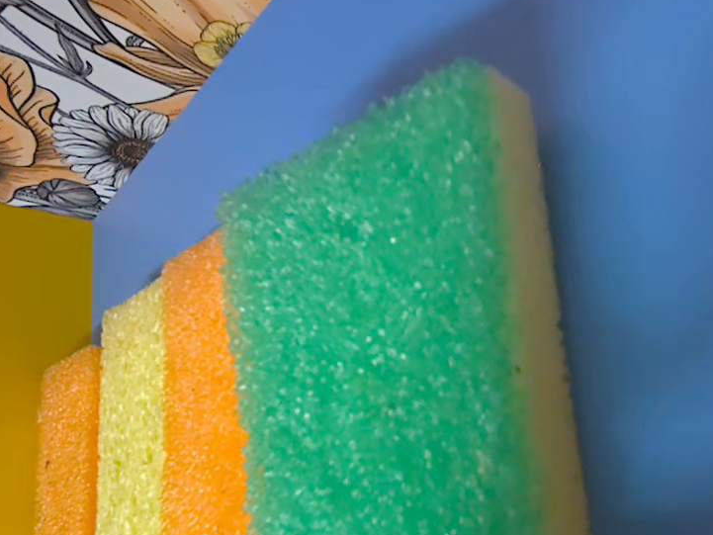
I'd like the distance from the camera to the surface at <280, 40>. Tell me briefly.
The camera is 226 mm from the surface at <280, 40>.
Depth of the green sponge at <392, 403> from the viewer? Tell me briefly.
Its depth is about 117 mm.
What is the distance between the camera and the end orange sponge at <65, 517>? Tell me briefly.
That's 286 mm.
Which one's further back, the surface at <208, 44> or the pale yellow sponge at <130, 475>? Tell me briefly.
The surface at <208, 44> lies farther out.
Can you tell me which is farther away, the surface at <296, 190> or the surface at <123, 351>? Tell me briefly.
It's the surface at <123, 351>.
Distance from camera to the surface at <146, 428>: does it exceed 370 mm?
Nope.
Is the surface at <554, 194> more distant from the camera than 200 mm?
Nope.
Is the surface at <69, 436> less than 700 mm from the camera?
Yep.
